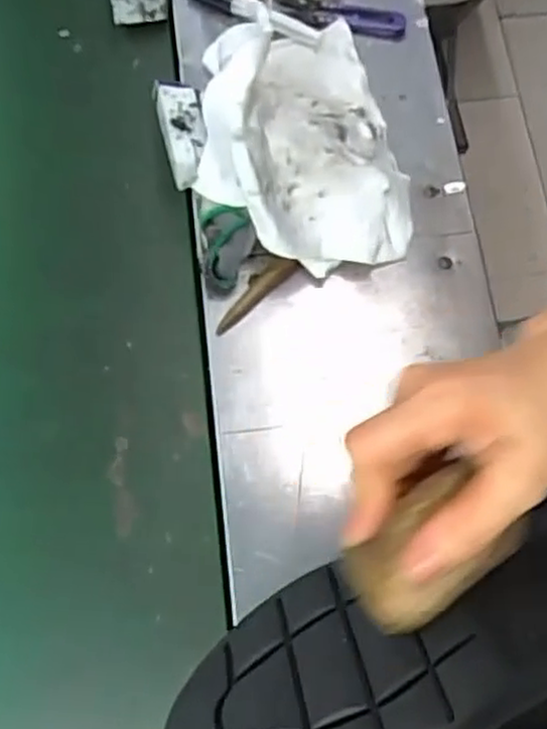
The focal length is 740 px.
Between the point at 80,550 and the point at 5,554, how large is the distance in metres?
0.055

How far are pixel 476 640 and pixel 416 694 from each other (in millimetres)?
33

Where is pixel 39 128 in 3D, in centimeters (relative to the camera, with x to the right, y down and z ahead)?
(-21.4, -21.7, 66.4)

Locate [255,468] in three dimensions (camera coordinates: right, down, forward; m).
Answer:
(-0.014, 0.076, 0.550)

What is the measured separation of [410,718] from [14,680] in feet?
1.247

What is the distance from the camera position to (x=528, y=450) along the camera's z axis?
0.285 metres

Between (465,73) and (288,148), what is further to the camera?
(465,73)

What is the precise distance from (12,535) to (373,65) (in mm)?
498

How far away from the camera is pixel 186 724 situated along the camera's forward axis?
279 millimetres

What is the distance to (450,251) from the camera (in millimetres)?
604

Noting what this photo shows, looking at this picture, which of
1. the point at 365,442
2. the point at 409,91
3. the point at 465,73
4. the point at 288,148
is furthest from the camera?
the point at 465,73

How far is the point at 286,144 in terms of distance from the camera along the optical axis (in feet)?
1.799

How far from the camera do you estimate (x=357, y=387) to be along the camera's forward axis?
571mm

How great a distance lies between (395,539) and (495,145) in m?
1.389

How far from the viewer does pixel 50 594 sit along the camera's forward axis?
0.558 metres

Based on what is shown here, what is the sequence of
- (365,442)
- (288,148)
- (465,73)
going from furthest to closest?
1. (465,73)
2. (288,148)
3. (365,442)

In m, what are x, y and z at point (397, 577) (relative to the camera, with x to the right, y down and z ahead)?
(0.048, 0.081, 0.288)

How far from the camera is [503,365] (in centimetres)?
29.7

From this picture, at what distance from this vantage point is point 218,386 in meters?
0.565

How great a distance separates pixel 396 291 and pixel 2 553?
0.364 m

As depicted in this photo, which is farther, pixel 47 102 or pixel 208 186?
pixel 47 102

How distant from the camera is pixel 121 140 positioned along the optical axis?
26.08 inches
